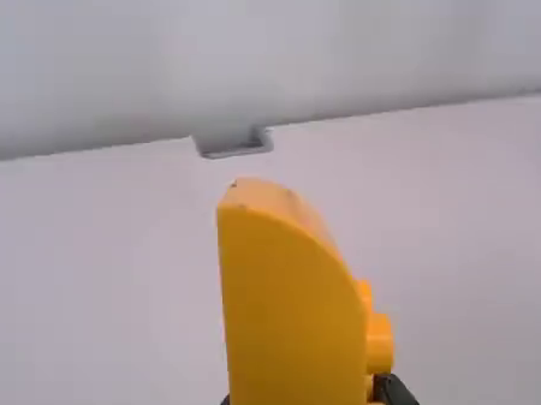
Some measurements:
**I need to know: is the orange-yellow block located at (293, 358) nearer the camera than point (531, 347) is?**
yes

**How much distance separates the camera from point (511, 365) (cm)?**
31.9 centimetres

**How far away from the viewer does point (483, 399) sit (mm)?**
300 millimetres

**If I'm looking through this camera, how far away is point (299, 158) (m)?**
0.432 metres

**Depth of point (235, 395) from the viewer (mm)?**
66 millimetres

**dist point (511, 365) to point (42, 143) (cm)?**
41.2 centimetres

